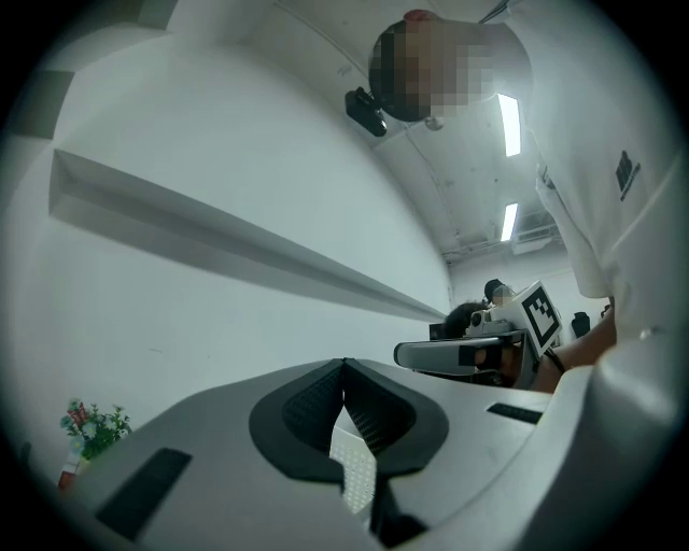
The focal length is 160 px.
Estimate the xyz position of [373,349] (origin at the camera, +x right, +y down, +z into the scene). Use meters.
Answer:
(0.209, 0.546, 1.100)

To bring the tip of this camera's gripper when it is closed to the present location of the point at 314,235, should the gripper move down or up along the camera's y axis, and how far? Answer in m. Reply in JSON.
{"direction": "up", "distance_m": 0.222}

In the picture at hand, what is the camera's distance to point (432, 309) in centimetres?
202.7

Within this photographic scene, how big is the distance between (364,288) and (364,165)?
3.690 feet

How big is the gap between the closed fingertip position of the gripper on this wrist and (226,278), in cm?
61.9

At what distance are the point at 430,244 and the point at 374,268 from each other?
222.6 cm

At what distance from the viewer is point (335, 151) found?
1005 mm

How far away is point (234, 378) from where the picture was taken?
1.524 feet

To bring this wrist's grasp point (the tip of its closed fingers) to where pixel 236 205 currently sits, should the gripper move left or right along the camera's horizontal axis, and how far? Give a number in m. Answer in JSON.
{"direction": "left", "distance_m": 0.361}

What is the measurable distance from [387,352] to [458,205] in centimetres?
281.2

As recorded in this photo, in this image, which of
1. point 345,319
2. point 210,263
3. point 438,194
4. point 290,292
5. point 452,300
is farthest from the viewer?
point 452,300

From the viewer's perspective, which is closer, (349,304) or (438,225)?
(349,304)

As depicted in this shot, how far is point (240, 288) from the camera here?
566 millimetres

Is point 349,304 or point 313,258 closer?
point 313,258

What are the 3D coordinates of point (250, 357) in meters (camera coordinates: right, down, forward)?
(-0.359, 0.323, 0.531)

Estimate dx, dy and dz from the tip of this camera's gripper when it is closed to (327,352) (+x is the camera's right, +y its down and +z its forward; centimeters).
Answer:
(-9.4, 36.4, 69.7)

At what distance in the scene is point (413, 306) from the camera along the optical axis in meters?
1.800

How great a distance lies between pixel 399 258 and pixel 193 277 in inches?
54.81

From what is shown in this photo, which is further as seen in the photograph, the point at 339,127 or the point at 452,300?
the point at 452,300

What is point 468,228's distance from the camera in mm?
2911

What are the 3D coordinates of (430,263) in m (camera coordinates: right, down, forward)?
(1.330, -0.165, 2.337)

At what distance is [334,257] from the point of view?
75.0 cm

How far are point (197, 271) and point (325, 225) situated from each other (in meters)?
0.569

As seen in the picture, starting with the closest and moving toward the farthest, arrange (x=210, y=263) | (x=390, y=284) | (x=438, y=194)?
(x=210, y=263)
(x=390, y=284)
(x=438, y=194)

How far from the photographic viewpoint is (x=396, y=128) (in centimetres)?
139.5

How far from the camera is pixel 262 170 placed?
547mm

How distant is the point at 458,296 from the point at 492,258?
1355mm
